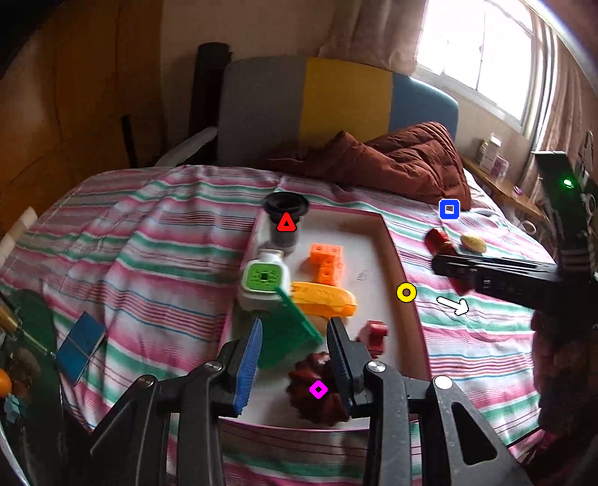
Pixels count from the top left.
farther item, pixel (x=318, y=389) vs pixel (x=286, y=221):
Pixel (x=286, y=221)
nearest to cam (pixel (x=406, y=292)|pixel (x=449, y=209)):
Pixel (x=406, y=292)
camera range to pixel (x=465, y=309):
26.3cm
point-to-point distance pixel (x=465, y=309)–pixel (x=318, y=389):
26.0cm
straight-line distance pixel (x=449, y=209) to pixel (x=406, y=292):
38.0cm
